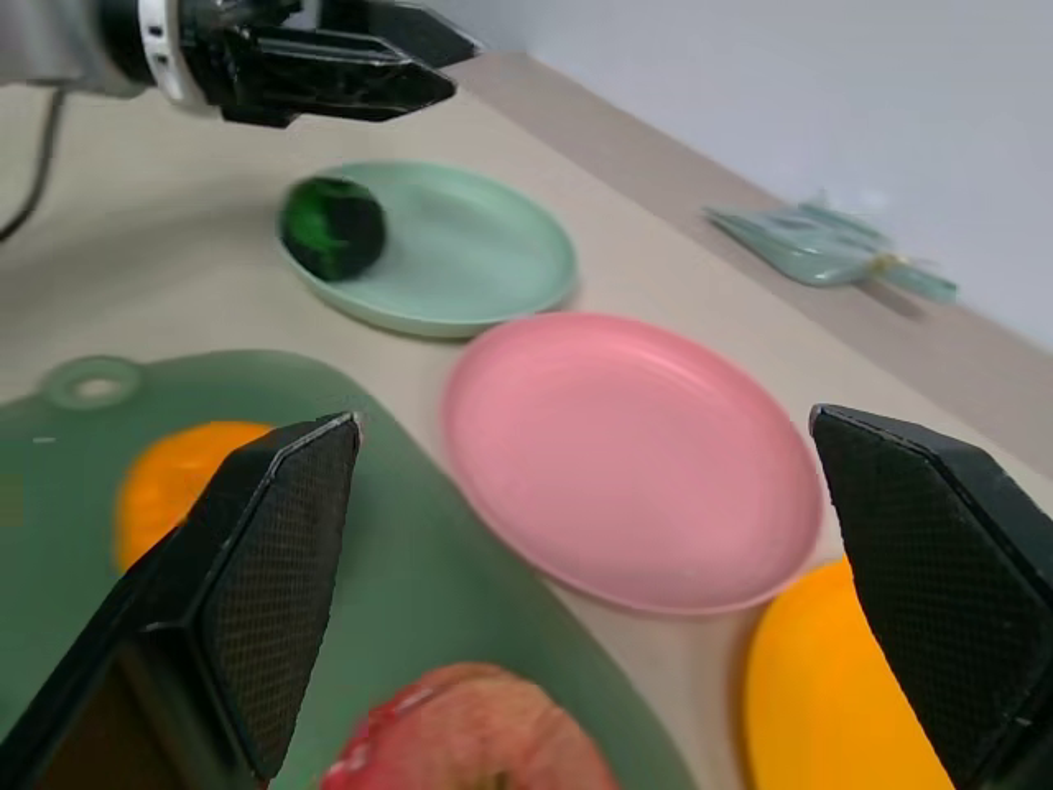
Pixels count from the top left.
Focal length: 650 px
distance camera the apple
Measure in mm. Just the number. 170
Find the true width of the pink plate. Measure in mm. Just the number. 199
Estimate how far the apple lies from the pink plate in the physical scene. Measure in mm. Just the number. 194
